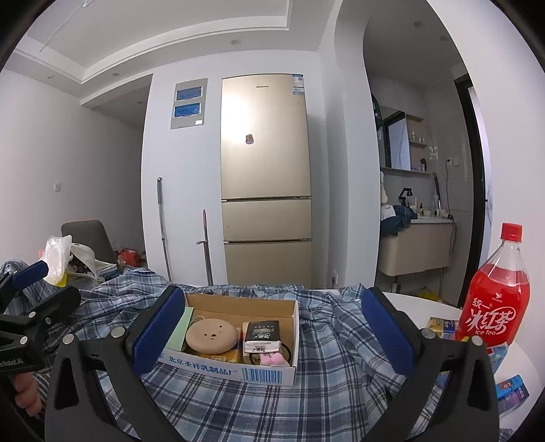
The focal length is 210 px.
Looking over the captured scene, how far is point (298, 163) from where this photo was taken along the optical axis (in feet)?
3.79

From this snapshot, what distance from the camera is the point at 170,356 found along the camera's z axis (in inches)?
8.74

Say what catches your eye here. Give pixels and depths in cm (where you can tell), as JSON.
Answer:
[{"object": "green sponge", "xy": [179, 330]}, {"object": "small pink plush", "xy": [271, 359], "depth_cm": 22.8}, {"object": "plaid shirt", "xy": [341, 343], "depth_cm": 27.6}, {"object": "white table", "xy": [422, 304], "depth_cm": 36.5}, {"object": "black packet", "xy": [262, 337], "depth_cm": 25.0}, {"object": "iced tea bottle", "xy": [496, 299]}]

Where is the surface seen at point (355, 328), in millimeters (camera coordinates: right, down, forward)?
(125, 153, 269)

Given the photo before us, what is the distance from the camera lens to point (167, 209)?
169.4 centimetres

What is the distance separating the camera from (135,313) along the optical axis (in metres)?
0.36

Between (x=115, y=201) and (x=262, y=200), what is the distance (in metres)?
2.76

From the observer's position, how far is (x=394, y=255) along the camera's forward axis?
4.247ft

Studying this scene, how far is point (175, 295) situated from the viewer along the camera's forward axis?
93 mm

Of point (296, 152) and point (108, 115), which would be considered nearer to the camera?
point (296, 152)

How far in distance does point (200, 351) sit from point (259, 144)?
110.8cm

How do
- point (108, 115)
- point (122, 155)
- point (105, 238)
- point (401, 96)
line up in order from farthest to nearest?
point (122, 155) > point (108, 115) > point (401, 96) > point (105, 238)

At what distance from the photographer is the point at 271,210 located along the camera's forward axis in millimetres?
1192

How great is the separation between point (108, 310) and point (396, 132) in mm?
2372

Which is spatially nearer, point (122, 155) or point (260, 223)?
point (260, 223)

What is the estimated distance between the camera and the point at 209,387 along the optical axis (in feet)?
0.67

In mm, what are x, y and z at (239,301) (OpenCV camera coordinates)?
(-63, 148, 394)

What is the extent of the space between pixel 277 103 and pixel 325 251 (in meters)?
1.24
